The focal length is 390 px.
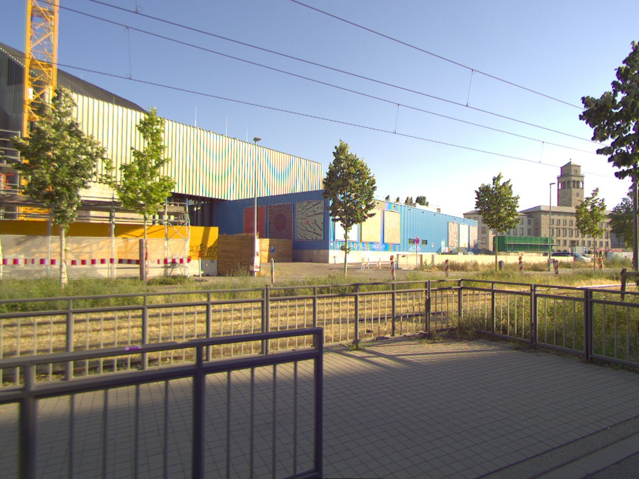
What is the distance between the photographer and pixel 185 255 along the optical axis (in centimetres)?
2250

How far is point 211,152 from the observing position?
184ft

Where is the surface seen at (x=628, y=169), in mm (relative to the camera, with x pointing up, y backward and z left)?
(1279, -7075, -5861)

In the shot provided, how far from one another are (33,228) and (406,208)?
152ft

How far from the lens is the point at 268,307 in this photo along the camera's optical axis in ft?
34.1

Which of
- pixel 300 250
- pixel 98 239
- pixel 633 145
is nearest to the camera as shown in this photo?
pixel 633 145

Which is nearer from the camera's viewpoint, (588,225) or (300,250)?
(588,225)

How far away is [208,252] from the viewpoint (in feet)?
84.5

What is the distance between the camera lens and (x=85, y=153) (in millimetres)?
12486

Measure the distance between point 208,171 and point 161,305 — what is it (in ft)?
156

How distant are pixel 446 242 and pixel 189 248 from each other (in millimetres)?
54084

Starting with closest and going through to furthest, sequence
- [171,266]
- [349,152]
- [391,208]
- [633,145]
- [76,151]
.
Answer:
[633,145] < [76,151] < [349,152] < [171,266] < [391,208]

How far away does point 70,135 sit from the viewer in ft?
37.9

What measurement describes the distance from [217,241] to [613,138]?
22535 millimetres

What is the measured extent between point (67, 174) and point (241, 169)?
4864 cm

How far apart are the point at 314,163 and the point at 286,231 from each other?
1062 inches

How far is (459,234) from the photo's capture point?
74212 mm

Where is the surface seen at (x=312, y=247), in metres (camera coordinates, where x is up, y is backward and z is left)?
(-0.93, -45.75, 0.69)

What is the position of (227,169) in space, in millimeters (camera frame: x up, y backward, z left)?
(9740, -58124, 13157)

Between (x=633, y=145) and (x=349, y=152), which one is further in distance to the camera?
(x=349, y=152)

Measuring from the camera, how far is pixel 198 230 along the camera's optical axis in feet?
83.4

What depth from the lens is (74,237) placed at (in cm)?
2244

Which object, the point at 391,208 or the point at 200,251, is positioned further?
the point at 391,208
